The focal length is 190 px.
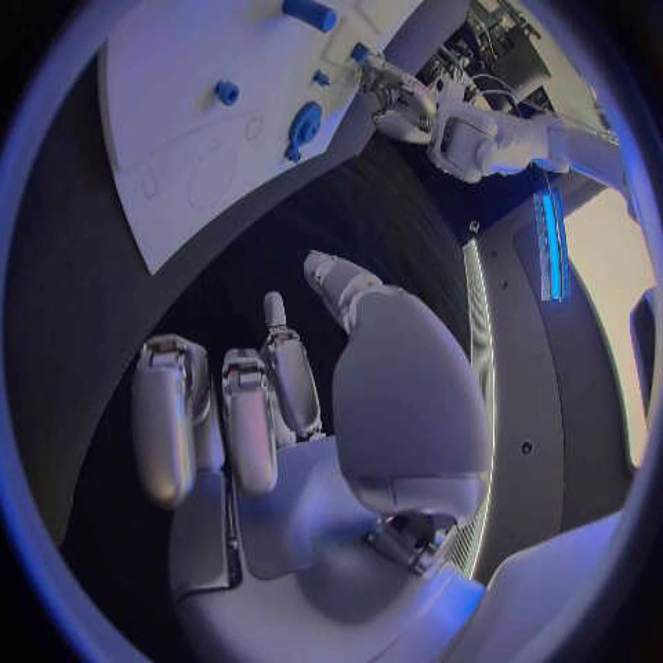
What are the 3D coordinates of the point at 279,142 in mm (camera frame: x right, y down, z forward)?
(-63, -201, 196)

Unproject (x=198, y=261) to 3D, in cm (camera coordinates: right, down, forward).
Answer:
(-18.7, -8.0, 22.5)

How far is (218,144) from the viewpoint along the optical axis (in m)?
0.119

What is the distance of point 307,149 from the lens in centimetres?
27.4

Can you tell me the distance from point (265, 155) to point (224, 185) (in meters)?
0.068

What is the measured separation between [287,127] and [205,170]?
4.92 inches

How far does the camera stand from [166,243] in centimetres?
13.7

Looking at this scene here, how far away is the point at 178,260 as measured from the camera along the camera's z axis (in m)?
0.181

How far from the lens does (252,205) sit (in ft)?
0.888

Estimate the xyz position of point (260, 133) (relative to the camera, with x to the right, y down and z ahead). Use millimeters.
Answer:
(-73, -174, 153)

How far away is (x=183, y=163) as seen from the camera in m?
0.099

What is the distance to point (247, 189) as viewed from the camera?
214mm

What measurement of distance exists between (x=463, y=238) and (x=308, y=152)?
324.5cm

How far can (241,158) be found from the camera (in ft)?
0.521

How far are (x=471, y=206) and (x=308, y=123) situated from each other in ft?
11.050

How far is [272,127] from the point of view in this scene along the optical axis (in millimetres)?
163
